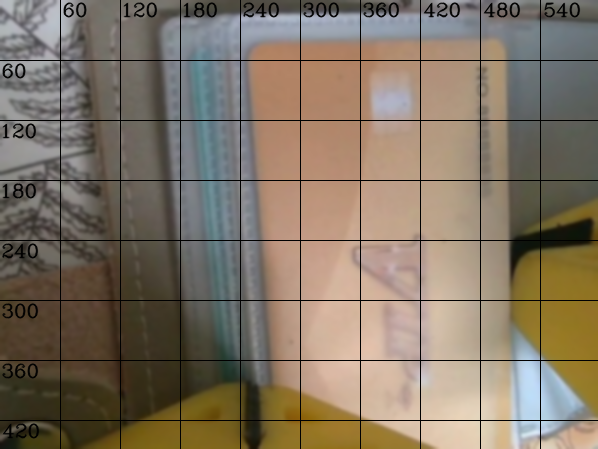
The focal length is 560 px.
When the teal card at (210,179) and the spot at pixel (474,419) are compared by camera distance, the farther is the spot at pixel (474,419).
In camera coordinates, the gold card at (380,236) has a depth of 10.1 cm.
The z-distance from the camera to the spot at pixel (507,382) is 11.9 cm.
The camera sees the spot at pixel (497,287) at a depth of 11.5 cm.
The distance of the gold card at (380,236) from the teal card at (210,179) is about 3.2 cm.
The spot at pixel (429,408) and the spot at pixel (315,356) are 2.8 cm apart.
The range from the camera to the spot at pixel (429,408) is 11.0 cm.
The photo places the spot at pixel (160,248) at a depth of 8.9 cm.
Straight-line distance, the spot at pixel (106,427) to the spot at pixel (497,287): 7.8 cm.
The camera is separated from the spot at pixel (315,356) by 9.7 cm.
